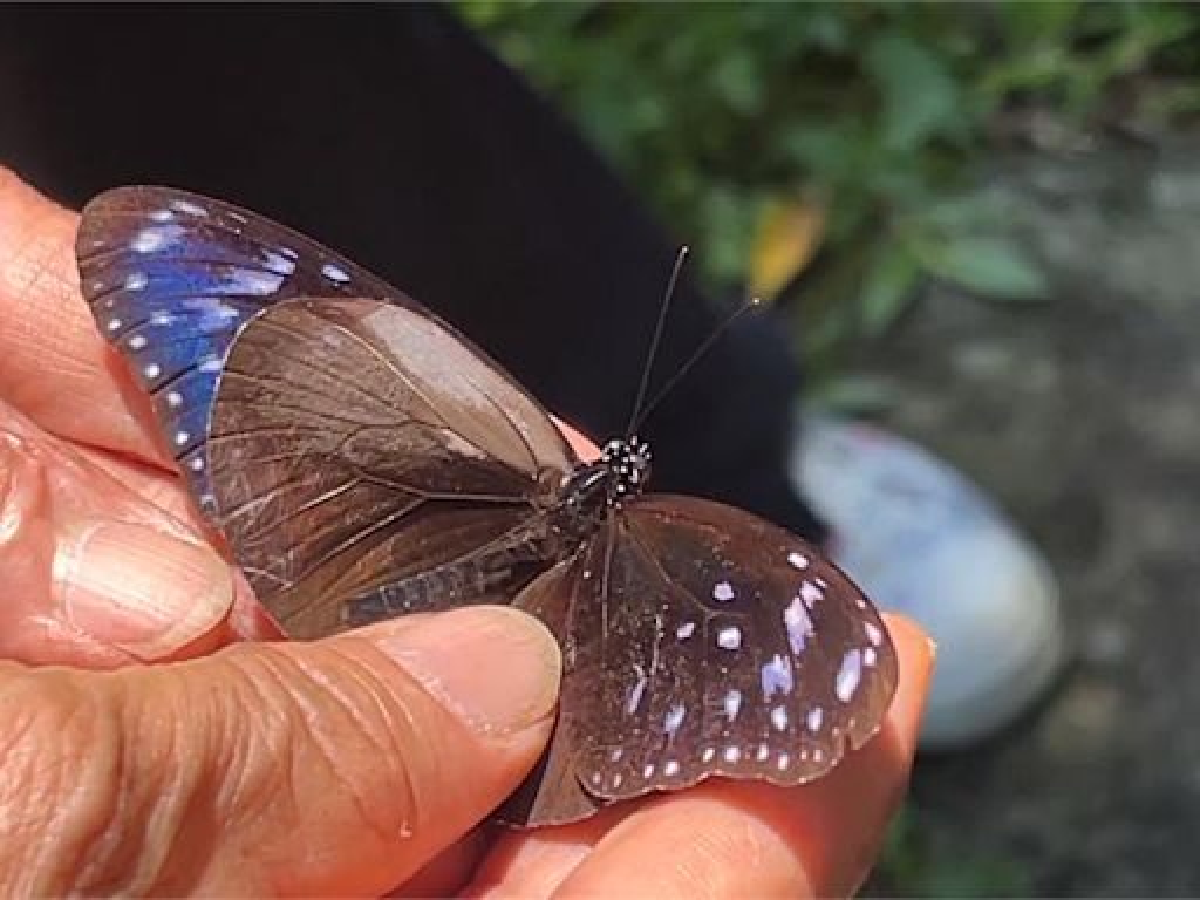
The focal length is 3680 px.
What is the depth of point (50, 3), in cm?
88.6
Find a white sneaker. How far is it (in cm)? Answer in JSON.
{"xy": [938, 570], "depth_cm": 109.6}
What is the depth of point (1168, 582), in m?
1.076
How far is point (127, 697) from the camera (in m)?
0.609
